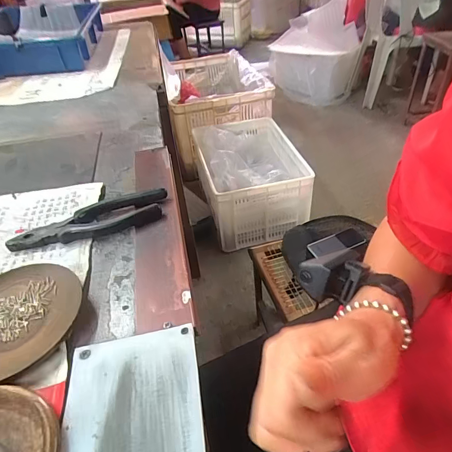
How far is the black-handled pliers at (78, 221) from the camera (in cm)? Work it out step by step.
Edge pixels: (6, 241), (162, 201)
Real span across the view ≈ 18.2 cm
Apparent span = √((162 − 6)² + (241 − 201)²) = 161 px
Focal length ≈ 360 px
Depth = focal length × real span / apparent span = 360 × 18.2 / 161 = 40.7 cm
